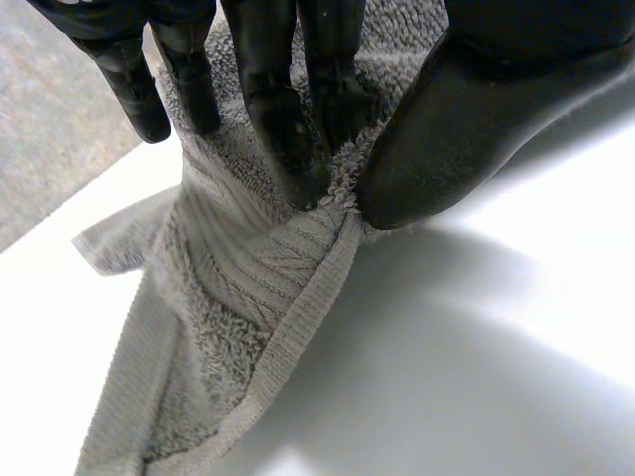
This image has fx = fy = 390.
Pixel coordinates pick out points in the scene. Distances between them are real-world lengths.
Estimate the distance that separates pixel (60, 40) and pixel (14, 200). Measured point to point, pixel (60, 40) and pixel (14, 200) are 21.6 cm apart.
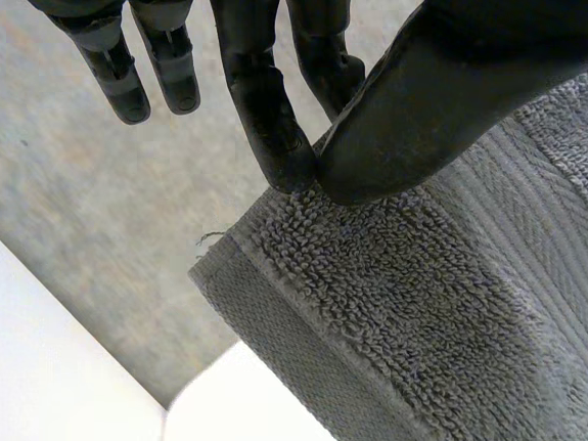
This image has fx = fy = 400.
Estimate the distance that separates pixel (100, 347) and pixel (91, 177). Measured point to point, pixel (100, 347) and pixel (91, 177) are 27.4 cm apart.
